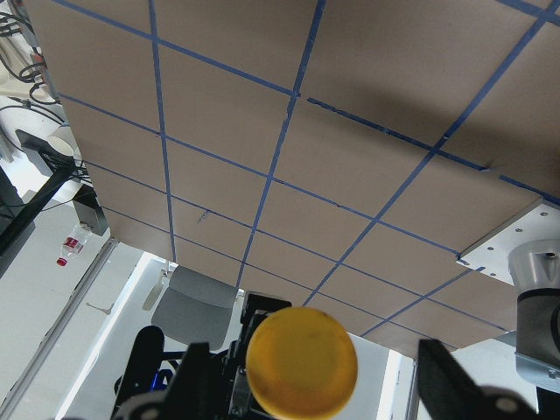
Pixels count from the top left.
Question: Tell me how far into the scene pixel (77, 297) sits, measured from the camera. Give it in centimetres.
Answer: 136.4

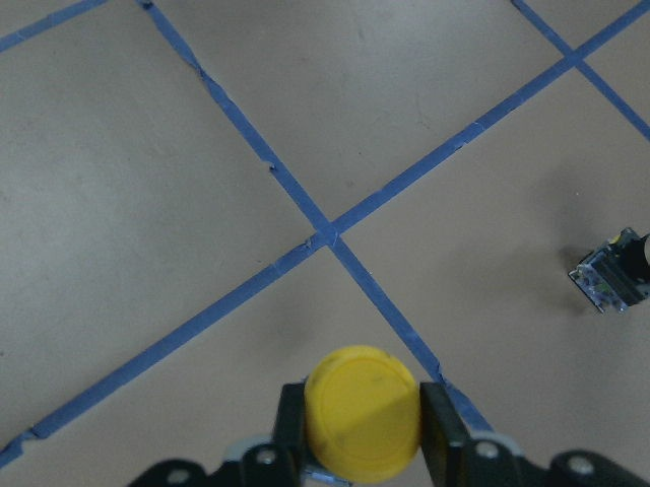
Question: Tell me how far into the scene the cap at (364, 421) sits, measured from the camera. Give it in centimetres.
Answer: 14.2

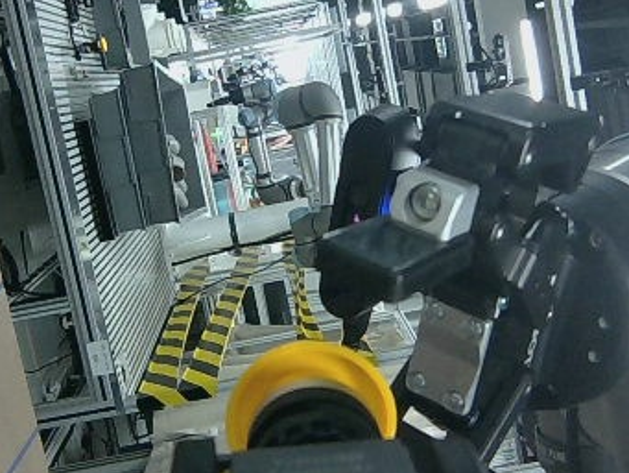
Question: Tell me how far into the scene the cap at (307, 383) sits, measured from the camera. Give it in centimetres.
Answer: 18.7

